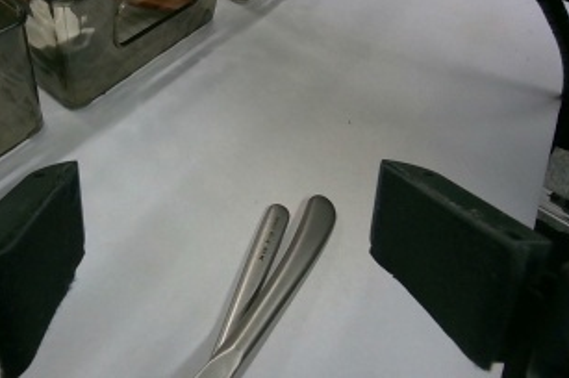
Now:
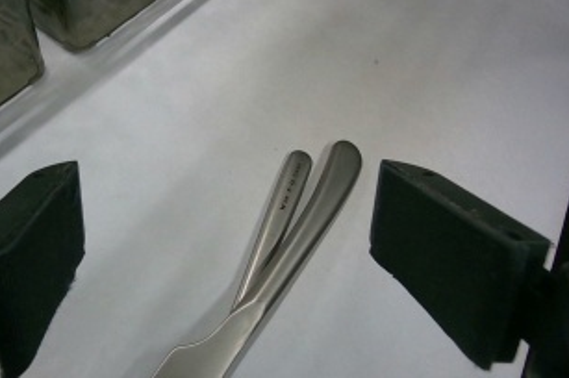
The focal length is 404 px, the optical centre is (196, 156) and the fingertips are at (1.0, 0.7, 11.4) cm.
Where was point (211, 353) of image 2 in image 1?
out of view
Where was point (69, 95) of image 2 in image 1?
[65, 147]
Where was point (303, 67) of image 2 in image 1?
[282, 126]
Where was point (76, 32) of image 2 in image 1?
[74, 91]
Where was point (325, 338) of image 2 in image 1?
out of view
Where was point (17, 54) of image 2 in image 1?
[19, 110]
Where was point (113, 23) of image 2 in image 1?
[109, 82]
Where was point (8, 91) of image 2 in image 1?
[8, 144]
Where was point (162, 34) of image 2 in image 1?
[153, 93]
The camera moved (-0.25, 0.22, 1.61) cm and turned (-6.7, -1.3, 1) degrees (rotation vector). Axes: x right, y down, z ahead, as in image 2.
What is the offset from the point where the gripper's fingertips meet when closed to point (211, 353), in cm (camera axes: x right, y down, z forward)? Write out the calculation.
Match in image 1: out of view, so can't triangulate
Depth ≈ 16.2 cm
Right of the camera = (x - centre x) * depth / focal length = (211 - 196) * 16.2 / 404 = 0.6 cm
Down from the camera = (y - centre y) * depth / focal length = (353 - 156) * 16.2 / 404 = 7.9 cm
Offset = (right, down, depth) - fingertips = (0.6, 7.9, 16.2) - (1.0, 0.7, 11.4) = (-0.4, 7.2, 4.8) cm
Between the fingers? no
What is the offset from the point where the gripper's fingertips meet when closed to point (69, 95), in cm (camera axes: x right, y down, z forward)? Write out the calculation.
Match in image 1: (65, 147)
Lens distortion: small
Corrected for the turn = (65, 147) rotated by (6.7, 1.3, -1) degrees = (73, 102)
Shift in y = 102 - 95 = 7 px, too small to triangulate
Depth ≈ 21.5 cm
Right of the camera = (x - centre x) * depth / focal length = (69 - 196) * 21.5 / 404 = -6.8 cm
Down from the camera = (y - centre y) * depth / focal length = (95 - 156) * 21.5 / 404 = -3.2 cm
Offset = (right, down, depth) - fingertips = (-6.8, -3.2, 21.5) - (1.0, 0.7, 11.4) = (-7.8, -3.9, 10.1) cm
Between the fingers? no
